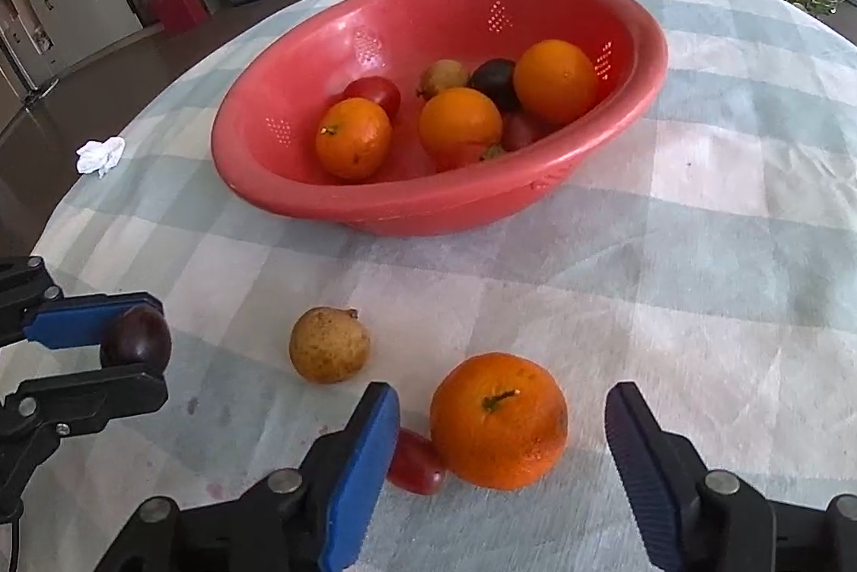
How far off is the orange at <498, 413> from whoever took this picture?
0.116 metres
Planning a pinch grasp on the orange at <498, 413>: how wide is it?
0.037 metres
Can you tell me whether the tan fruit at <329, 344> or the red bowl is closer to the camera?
the tan fruit
